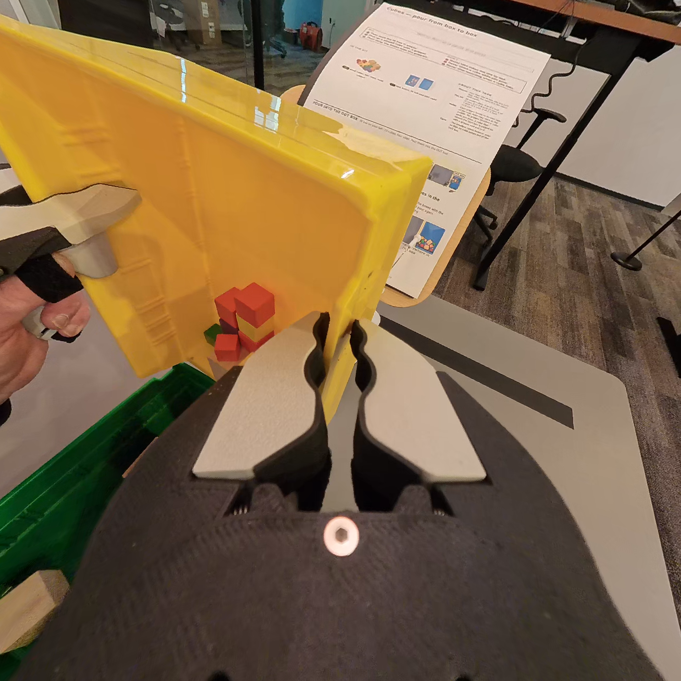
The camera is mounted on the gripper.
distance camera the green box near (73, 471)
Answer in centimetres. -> 29.8 centimetres
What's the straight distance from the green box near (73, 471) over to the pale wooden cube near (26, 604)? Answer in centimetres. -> 11.0 centimetres
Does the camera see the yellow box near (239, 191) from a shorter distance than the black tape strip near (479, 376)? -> Yes
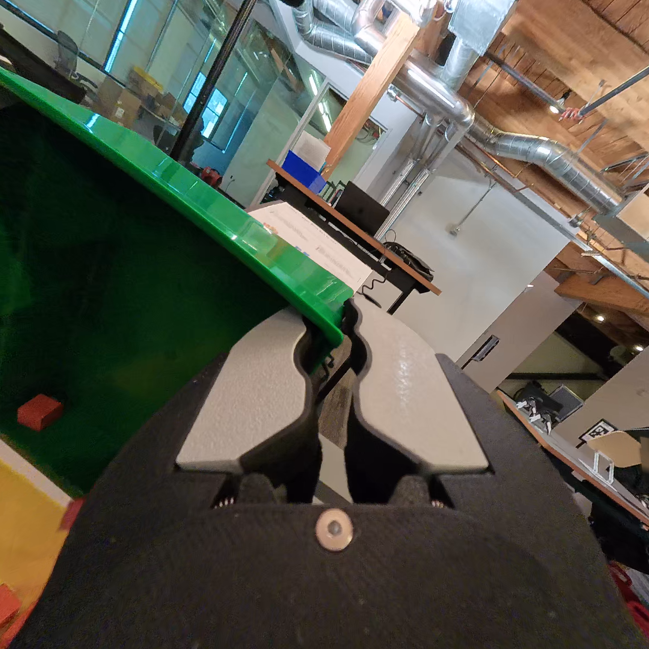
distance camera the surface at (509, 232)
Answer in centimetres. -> 428.8 centimetres
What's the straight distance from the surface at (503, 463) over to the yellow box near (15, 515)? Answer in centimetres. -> 46.6 centimetres
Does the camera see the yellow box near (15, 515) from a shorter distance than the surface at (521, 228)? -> Yes
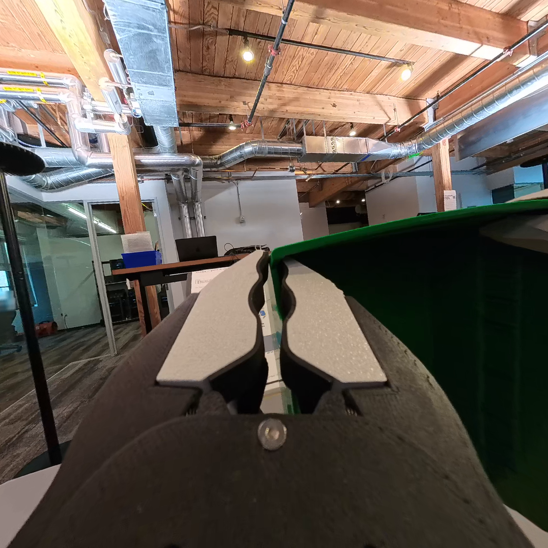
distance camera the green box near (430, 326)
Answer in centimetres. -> 24.0 centimetres
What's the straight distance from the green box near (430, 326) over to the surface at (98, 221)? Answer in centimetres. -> 453.7 centimetres
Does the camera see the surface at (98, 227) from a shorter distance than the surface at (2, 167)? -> No
